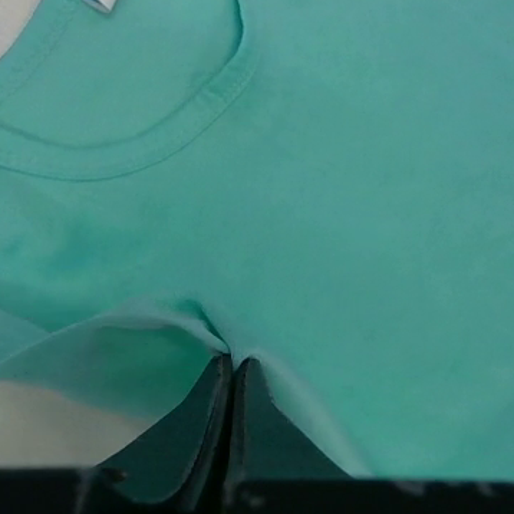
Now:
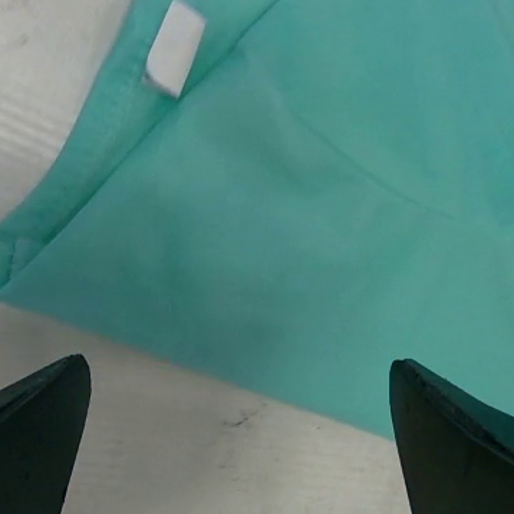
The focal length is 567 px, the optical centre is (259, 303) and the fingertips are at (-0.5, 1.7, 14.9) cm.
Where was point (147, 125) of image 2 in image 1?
[84, 29]
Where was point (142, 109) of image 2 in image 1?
[79, 21]
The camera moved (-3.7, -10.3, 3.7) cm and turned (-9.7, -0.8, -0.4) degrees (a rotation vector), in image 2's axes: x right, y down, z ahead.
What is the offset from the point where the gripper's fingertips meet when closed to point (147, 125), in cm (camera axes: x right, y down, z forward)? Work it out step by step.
Same point in image 1: (84, 29)
Lens distortion: small
With the camera's turn undone = (84, 29) rotated by (9.7, 0.8, 0.4) degrees = (77, -101)
Parallax in y = -101 − 125 = -226 px
Pixels from centre = -101 − 303 = -404 px
Depth = (focal length × move down − pixels from centre × move ahead) / parallax = (567 × (-10.3) − (-404) × 3.7) / (-226) = (-5840.1 − (-1494.8)) / (-226) = -4345.3 / (-226) = 19.2 cm
Right of the camera = (x − centre x) × depth / focal length = (147 − 259) × 19.2 / 567 = -3.8 cm
Down from the camera = (y − centre y) × depth / focal length = (125 − 303) × 19.2 / 567 = -6.0 cm
Offset = (right, down, depth) − fingertips = (-3.8, -6.0, 19.2) − (-0.5, 1.7, 14.9) = (-3.3, -7.7, 4.3) cm
If I closed now, would that point be between the fingertips? no
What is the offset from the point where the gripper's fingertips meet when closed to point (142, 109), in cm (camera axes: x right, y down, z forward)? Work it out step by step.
Same point in image 1: (79, 21)
Lens distortion: small
With the camera's turn undone = (79, 21) rotated by (9.7, 0.8, 0.4) degrees = (71, -111)
Parallax in y = -111 − 109 = -220 px
Pixels from centre = -111 − 303 = -414 px
Depth = (focal length × move down − pixels from centre × move ahead) / parallax = (567 × (-10.3) − (-414) × 3.7) / (-220) = (-5840.1 − (-1531.8)) / (-220) = -4308.3 / (-220) = 19.6 cm
Right of the camera = (x − centre x) × depth / focal length = (142 − 259) × 19.6 / 567 = -4.0 cm
Down from the camera = (y − centre y) × depth / focal length = (109 − 303) × 19.6 / 567 = -6.7 cm
Offset = (right, down, depth) − fingertips = (-4.0, -6.7, 19.6) − (-0.5, 1.7, 14.9) = (-3.5, -8.4, 4.7) cm
If I closed now, would that point be between the fingertips? no
